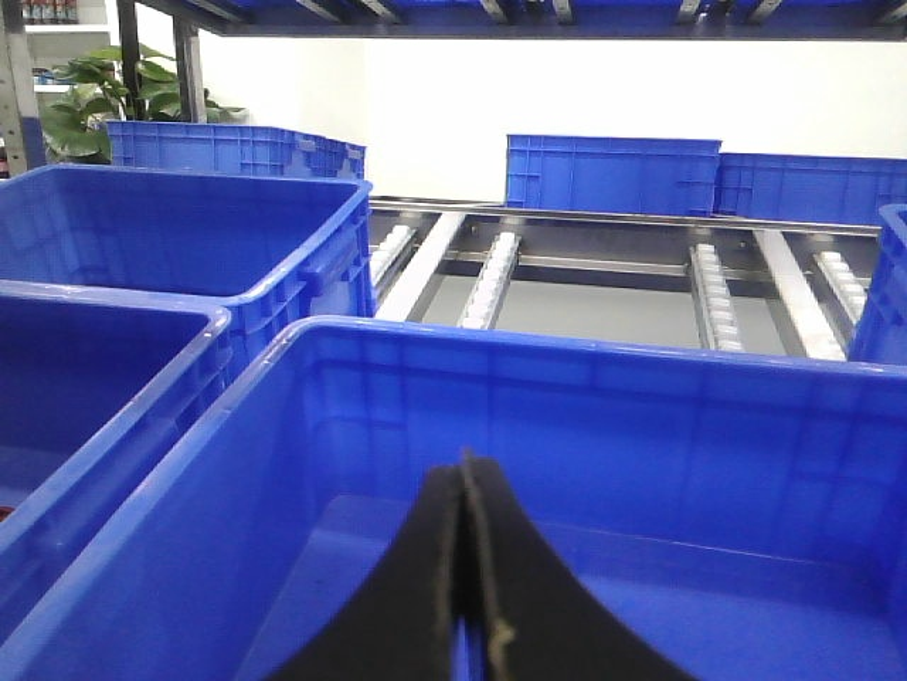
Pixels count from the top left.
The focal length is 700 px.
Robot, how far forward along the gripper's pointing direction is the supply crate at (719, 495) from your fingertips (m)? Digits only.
0.320

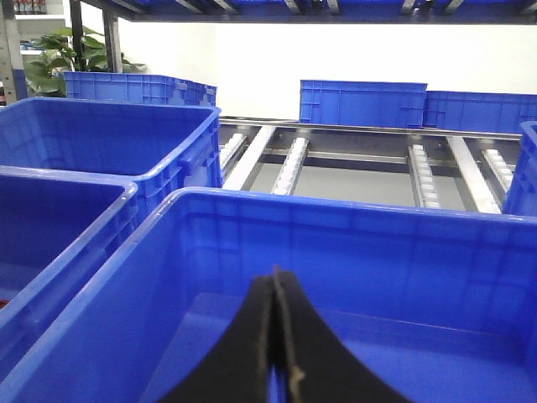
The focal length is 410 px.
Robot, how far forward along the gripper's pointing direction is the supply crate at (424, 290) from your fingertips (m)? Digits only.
0.320

